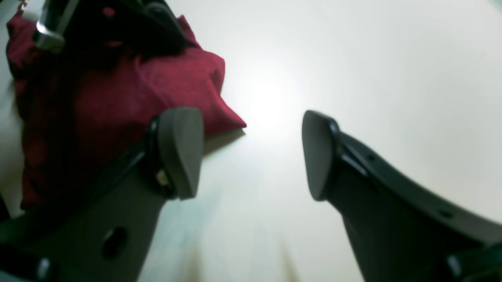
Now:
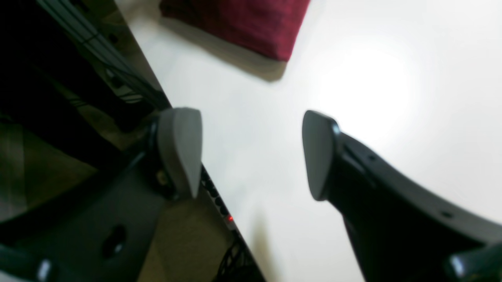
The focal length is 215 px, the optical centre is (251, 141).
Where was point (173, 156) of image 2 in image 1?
on the gripper
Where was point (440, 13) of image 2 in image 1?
[232, 45]
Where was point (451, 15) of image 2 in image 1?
[240, 46]
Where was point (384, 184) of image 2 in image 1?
on the gripper
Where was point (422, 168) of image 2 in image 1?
[212, 179]
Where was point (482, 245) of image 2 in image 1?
on the gripper
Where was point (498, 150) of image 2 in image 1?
[267, 152]
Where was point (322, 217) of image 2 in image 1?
hidden
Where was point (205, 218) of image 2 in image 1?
hidden
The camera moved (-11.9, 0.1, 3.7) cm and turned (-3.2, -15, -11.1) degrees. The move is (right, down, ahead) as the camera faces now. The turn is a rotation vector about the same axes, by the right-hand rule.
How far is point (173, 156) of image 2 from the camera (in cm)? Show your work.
Match in image 1: it moves with the camera, so can't triangulate
Depth: about 8.0 cm
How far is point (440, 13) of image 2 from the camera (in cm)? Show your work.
Match in image 1: (232, 45)
Lens distortion: small
Without the rotation = (232, 45) rotated by (3.2, 15, 11.1) degrees = (310, 31)
Disparity in x = 310 - 440 = -130 px
Pixels from centre = 310 - 251 = 59 px
Depth = (focal length * move right - pixels from centre * move ahead) / disparity = (215 * (-11.9) - 59 * 3.7) / (-130) = (-2558.5 - 218.3) / (-130) = -2776.8 / (-130) = 21.4 cm
